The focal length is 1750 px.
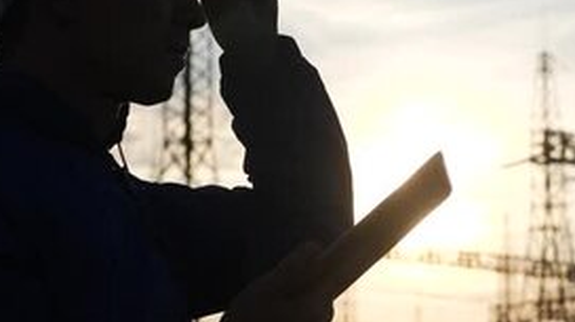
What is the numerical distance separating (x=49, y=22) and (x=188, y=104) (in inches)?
1757

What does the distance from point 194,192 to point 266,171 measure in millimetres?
154

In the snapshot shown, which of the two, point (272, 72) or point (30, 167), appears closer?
point (30, 167)

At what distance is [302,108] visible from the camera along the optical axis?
310 cm

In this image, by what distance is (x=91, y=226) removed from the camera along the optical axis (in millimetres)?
2482

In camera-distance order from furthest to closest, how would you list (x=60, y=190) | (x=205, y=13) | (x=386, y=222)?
(x=205, y=13) → (x=60, y=190) → (x=386, y=222)

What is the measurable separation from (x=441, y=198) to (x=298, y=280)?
35 centimetres

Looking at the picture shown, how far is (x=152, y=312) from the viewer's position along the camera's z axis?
250cm

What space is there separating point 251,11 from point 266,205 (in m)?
0.36

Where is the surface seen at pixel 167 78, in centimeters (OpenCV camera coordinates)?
(-19, -13, 278)

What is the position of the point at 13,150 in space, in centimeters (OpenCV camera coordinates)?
(-39, -2, 253)

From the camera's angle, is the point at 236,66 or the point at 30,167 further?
the point at 236,66

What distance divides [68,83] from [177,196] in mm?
452

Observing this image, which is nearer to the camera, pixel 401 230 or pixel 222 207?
pixel 401 230

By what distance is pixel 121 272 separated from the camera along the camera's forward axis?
2491 mm

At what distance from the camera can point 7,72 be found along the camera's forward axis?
2.66 m

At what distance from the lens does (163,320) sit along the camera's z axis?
252 cm

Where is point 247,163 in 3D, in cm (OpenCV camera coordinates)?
(-7, 0, 315)

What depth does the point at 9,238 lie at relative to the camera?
237cm

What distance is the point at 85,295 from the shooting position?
95.3 inches

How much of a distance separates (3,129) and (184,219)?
572 millimetres

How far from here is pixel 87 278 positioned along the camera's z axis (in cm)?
243

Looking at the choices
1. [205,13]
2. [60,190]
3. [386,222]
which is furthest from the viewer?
[205,13]
